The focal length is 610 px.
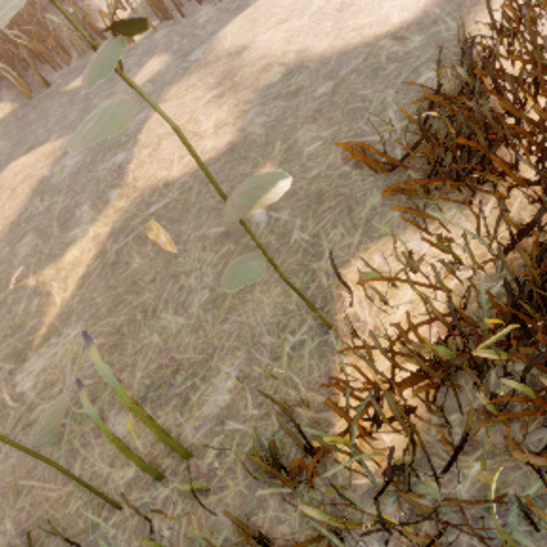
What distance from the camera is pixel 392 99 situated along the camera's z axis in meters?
4.61

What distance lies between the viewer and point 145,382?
13.8 ft

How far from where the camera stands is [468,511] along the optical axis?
2.59 m

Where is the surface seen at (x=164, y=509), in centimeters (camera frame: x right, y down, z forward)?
(-57, 118, 347)

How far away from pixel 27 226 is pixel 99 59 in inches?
231

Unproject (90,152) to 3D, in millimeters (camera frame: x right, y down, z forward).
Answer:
(-2454, -1641, 7925)

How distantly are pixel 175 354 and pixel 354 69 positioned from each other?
9.64ft

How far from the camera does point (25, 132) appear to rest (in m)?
10.5

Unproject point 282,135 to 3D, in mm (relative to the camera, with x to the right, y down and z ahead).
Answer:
(72, -1241, 5252)

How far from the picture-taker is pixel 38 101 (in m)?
11.2

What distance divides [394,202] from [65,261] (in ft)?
11.9

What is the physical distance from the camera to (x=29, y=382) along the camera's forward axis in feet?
16.5

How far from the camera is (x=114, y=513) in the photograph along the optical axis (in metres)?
3.66

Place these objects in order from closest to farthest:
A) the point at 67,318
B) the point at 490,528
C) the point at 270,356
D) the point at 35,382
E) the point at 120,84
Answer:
the point at 490,528 < the point at 270,356 < the point at 35,382 < the point at 67,318 < the point at 120,84

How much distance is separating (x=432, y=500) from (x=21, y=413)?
329cm

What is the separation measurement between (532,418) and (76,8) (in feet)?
34.4

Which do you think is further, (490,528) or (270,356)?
(270,356)

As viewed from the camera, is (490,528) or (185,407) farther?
(185,407)

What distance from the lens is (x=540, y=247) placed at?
2.80 meters

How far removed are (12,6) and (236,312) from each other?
8.03ft

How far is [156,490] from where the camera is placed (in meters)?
3.58

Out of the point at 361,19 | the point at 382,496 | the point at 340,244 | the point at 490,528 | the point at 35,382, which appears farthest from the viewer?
the point at 361,19
